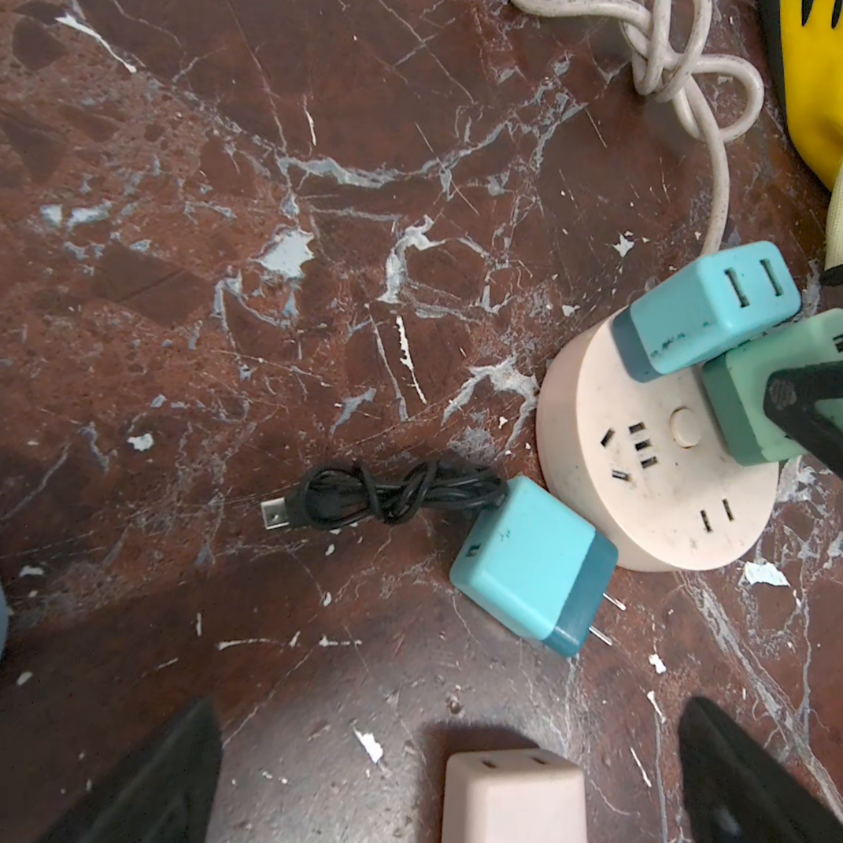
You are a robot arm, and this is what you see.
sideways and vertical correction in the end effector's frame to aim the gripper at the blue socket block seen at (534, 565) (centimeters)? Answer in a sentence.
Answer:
Shift 2.8 centimeters right and 2.7 centimeters down.
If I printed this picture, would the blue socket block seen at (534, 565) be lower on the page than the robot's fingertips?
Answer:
No.
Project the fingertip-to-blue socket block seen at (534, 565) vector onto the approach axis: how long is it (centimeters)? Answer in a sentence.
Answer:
It's 7.3 centimeters.
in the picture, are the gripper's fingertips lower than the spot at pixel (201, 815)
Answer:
No.
